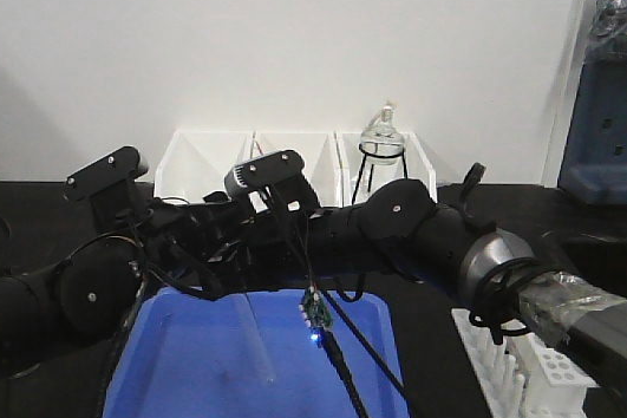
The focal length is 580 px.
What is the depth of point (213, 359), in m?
0.736
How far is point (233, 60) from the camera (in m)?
1.084
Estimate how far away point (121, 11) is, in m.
1.054
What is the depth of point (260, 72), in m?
1.092
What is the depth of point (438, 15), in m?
1.048
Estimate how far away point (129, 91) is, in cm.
110.4
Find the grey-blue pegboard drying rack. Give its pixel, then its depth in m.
(609, 161), 1.124 m
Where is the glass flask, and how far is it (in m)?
(383, 143), 1.027 m
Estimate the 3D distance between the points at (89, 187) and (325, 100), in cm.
68.9
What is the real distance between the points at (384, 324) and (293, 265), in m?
0.312
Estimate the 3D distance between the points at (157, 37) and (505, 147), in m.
0.706
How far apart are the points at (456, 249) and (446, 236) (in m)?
0.014
